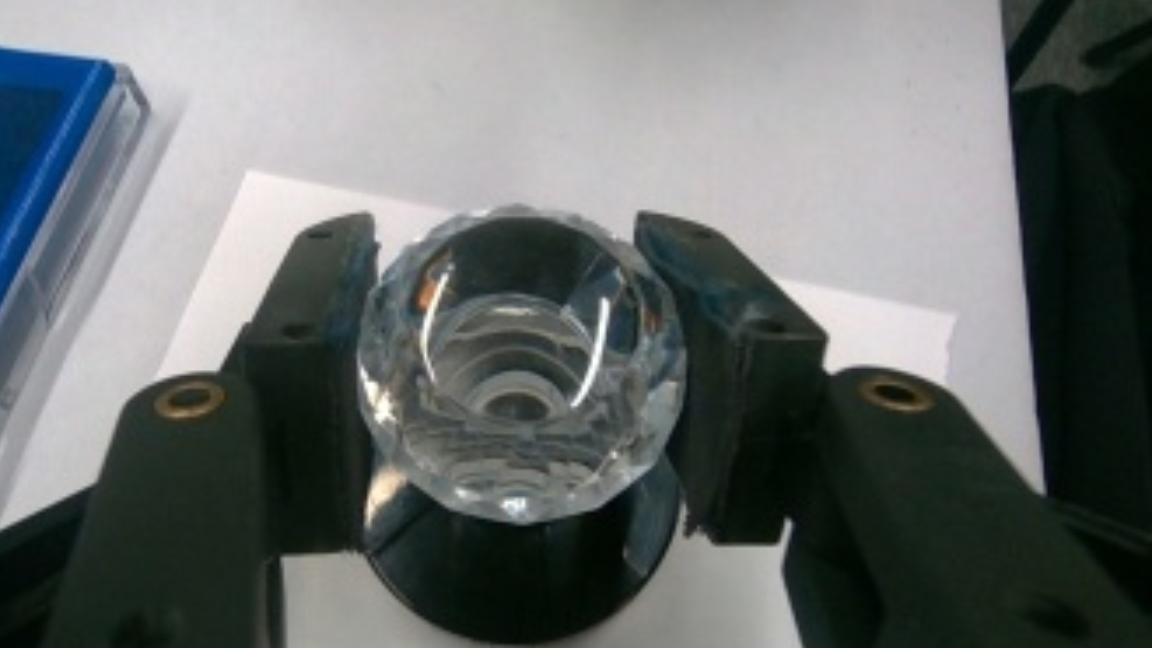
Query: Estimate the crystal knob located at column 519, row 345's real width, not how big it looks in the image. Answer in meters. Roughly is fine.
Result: 0.04 m
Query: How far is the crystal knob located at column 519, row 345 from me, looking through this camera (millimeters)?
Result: 91 mm
